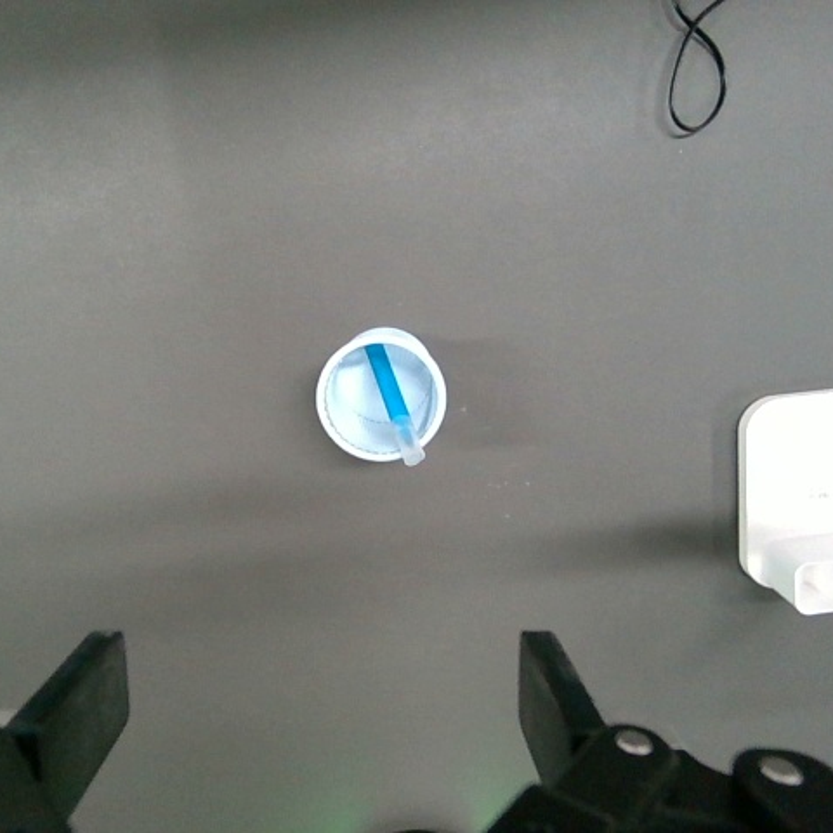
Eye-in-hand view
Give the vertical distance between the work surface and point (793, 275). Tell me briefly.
Its height is 0 millimetres.
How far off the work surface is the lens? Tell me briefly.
It's 560 millimetres up.
